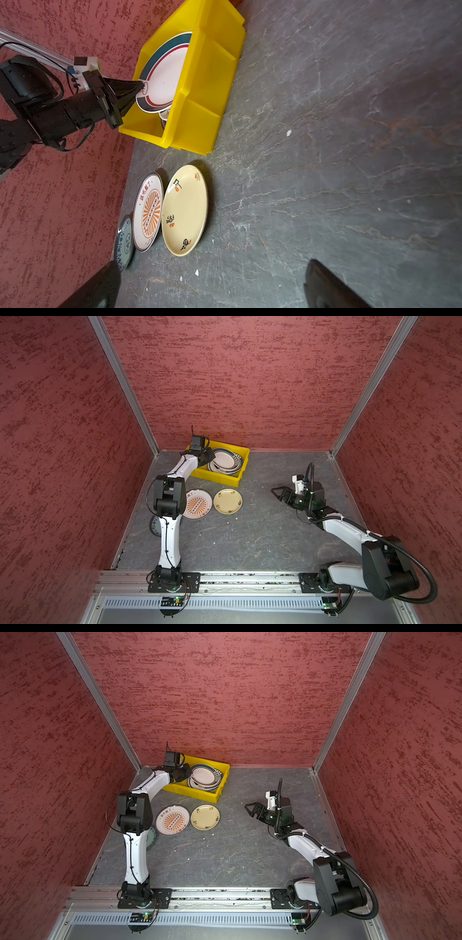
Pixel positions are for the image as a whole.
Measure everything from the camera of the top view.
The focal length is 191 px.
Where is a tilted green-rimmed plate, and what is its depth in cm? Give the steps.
Position in the image: (164, 79)
Edge pixels: (149, 113), (171, 38)
Apparent size = √((171 - 149)² + (113 - 38)²) = 78 px
Physical size ≈ 16.0 cm
Distance = focal length · physical size / apparent size = 191 · 16.0 / 78 = 39.2 cm
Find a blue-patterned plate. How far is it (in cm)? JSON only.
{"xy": [125, 243], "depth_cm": 58.1}
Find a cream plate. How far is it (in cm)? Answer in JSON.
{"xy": [184, 210], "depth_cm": 37.3}
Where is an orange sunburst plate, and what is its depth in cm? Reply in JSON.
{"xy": [147, 213], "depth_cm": 49.3}
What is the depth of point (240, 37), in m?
0.329
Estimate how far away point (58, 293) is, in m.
0.618
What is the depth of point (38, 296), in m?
0.589
